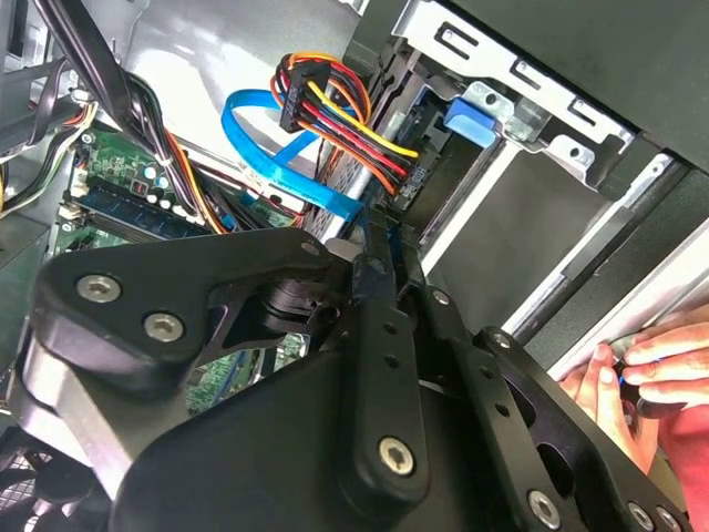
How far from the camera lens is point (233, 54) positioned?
274mm

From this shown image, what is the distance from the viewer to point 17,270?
11.99 inches

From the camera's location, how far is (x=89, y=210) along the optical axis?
0.986 feet

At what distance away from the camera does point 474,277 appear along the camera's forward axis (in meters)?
0.253

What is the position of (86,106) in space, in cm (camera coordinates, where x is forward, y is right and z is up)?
(25.3, -15.5, 9.1)

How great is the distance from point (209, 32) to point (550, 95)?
221 mm

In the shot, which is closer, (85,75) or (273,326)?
(273,326)

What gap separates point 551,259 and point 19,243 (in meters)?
0.337

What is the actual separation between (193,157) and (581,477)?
0.291 meters

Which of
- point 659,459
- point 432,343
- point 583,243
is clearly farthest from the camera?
point 659,459

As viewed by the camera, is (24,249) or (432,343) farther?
(24,249)

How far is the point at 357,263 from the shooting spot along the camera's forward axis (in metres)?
0.124

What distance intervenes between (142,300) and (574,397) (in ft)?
1.424

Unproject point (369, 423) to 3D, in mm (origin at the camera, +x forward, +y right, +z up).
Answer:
(68, 3, -25)

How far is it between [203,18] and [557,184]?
0.225 m

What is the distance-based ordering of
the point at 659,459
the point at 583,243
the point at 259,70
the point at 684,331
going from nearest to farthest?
the point at 583,243 → the point at 259,70 → the point at 684,331 → the point at 659,459

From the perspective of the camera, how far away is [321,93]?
145 millimetres

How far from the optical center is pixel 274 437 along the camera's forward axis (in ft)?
0.220

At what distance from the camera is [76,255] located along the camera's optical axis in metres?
0.076

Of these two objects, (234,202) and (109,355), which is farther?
(234,202)

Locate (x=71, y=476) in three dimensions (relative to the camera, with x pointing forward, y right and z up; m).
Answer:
(0.318, -0.206, -0.156)

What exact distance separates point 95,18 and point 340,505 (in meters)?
0.247

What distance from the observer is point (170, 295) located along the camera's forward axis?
79 millimetres
